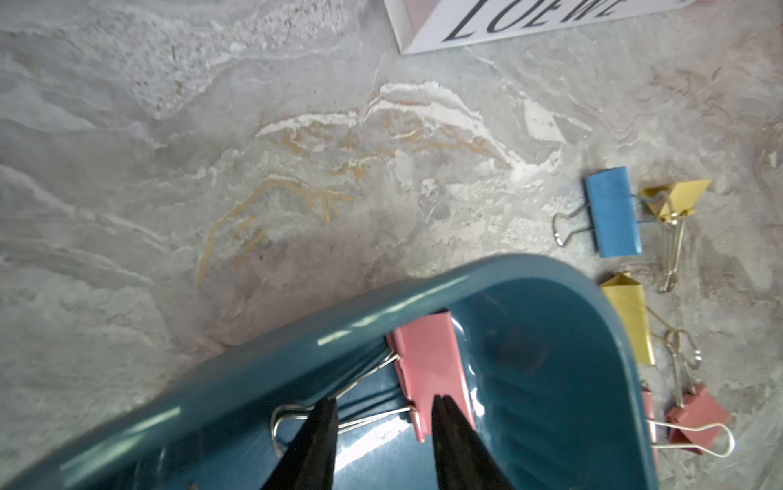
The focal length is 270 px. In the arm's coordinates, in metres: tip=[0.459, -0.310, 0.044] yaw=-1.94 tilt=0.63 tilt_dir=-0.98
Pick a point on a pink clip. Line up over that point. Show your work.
Pink clip: at (427, 359)
Spot straight below the gripper: (366, 383)
Gap right in the picture ≈ 0.023 m
Gap up in the picture ≈ 0.009 m
Picture right, in the arm's axes = (cos(yaw), sin(yaw)) = (cos(-1.94), sin(-1.94)) = (-0.361, -0.933)
Picture up, in the arm's axes = (-sin(yaw), cos(yaw)) = (0.933, -0.361)
Move = gap right × picture right + gap up × picture up = 0.023 × (-0.361, -0.933) + 0.009 × (0.933, -0.361) = (0.000, -0.025) m
Goal = tip + move = (0.459, -0.310) + (0.000, -0.025) = (0.459, -0.335) m
Length of the move = √(0.000² + (-0.025)²) = 0.025 m
Lined up to begin with (within 0.02 m)? 0.025 ≥ 0.02, so no
